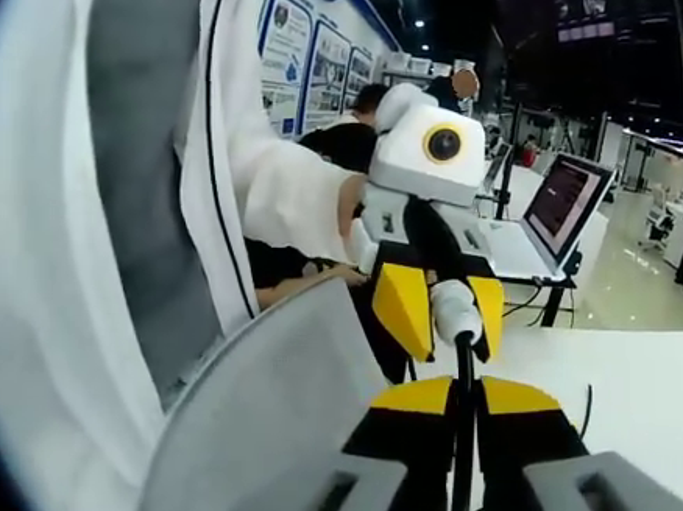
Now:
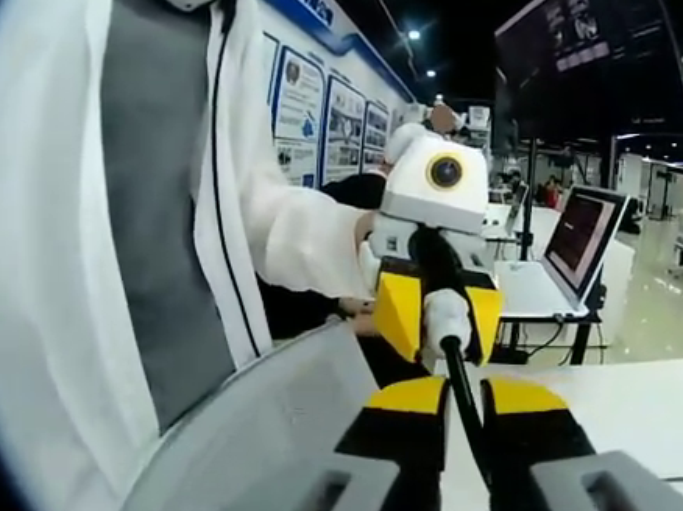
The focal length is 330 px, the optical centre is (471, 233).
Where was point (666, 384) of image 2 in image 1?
[633, 354]
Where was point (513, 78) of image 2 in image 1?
[509, 41]
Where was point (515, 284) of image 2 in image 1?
[495, 243]
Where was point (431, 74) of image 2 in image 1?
[419, 24]
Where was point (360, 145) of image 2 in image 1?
[342, 91]
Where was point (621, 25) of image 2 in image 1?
[631, 9]
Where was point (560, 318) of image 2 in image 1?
[538, 281]
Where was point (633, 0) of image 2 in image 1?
out of view
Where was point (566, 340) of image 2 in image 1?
[540, 301]
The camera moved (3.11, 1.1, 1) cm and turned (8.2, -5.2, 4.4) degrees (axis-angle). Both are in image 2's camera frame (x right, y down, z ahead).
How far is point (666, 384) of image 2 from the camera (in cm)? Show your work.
Same point in image 1: (633, 354)
Lens distortion: too large to triangulate
Estimated depth ≈ 57.7 cm
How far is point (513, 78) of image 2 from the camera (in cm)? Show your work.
Same point in image 1: (509, 41)
Lens distortion: too large to triangulate
Estimated depth ≈ 87.8 cm
